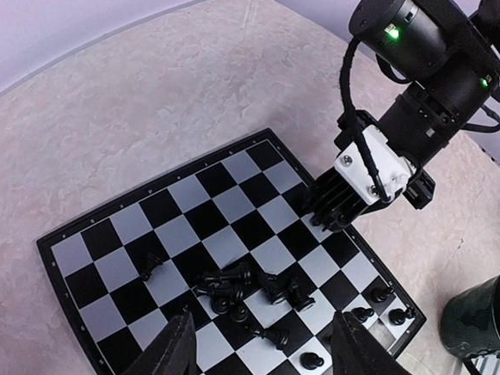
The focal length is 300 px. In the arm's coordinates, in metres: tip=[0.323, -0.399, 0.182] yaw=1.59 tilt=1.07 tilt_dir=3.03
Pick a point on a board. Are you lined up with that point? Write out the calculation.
Board: pixel (225, 211)
Where the gripper would land if it went straight down: (221, 346)
Error right in the picture ~ 0.000 m
Error up in the picture ~ 0.124 m
Picture right, in the arm's axes = (cos(yaw), sin(yaw)) = (cos(1.59), sin(1.59)) = (-0.019, 1.000)
Picture up, in the arm's axes = (-sin(yaw), cos(yaw)) = (-1.000, -0.019)
Move = error right * picture right + error up * picture up = 0.000 * (-0.019, 1.000) + 0.124 * (-1.000, -0.019) = (-0.124, -0.002) m
New position = tip + move = (0.323, -0.399) + (-0.124, -0.002) = (0.199, -0.401) m
Distance to move = sqrt((-0.124)**2 + (-0.002)**2) = 0.124 m
Lined up (within 0.02 m)? 0.124 >= 0.02, so no
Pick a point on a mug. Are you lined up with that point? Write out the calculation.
Mug: pixel (488, 319)
Where the gripper would land if it went straight down: (221, 346)
Error right in the picture ~ 0.241 m
Error up in the picture ~ -0.010 m (as if seen from straight overhead; perspective puts the point's pixel above the landing spot)
Picture right, in the arm's axes = (cos(yaw), sin(yaw)) = (cos(1.59), sin(1.59)) = (-0.019, 1.000)
Picture up, in the arm's axes = (-sin(yaw), cos(yaw)) = (-1.000, -0.019)
Move = error right * picture right + error up * picture up = 0.241 * (-0.019, 1.000) + (-0.010) * (-1.000, -0.019) = (0.005, 0.241) m
New position = tip + move = (0.323, -0.399) + (0.005, 0.241) = (0.328, -0.158) m
Distance to move = sqrt(0.005**2 + 0.241**2) = 0.241 m
Lined up (within 0.02 m)? 0.241 >= 0.02, so no
